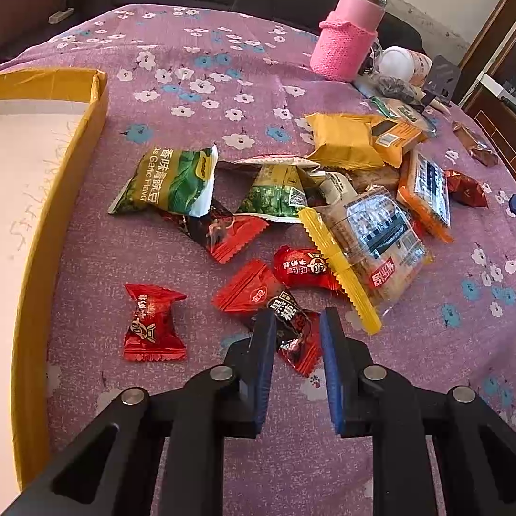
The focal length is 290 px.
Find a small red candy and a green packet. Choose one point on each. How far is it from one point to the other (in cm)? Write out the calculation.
Small red candy: pixel (297, 266), depth ≈ 17.1 cm
Green packet: pixel (172, 180), depth ≈ 15.8 cm
Offset in the image plane ≈ 8.8 cm
Depth offset = 17.1 - 15.8 = 1.3 cm
Distance = √(offset in the image plane² + depth offset²) = √(8.8² + 1.3²) = 8.9 cm
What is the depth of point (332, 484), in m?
0.111
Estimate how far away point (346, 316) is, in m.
0.179
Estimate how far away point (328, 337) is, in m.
0.101
